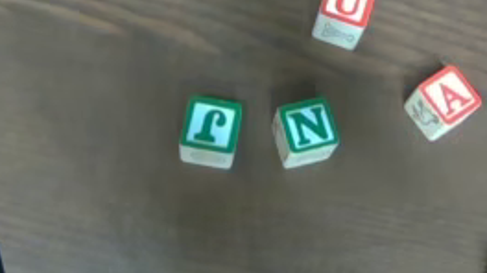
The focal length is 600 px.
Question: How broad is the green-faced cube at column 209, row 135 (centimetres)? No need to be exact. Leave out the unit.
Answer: 3

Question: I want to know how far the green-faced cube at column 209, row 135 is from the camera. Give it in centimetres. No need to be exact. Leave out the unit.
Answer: 33

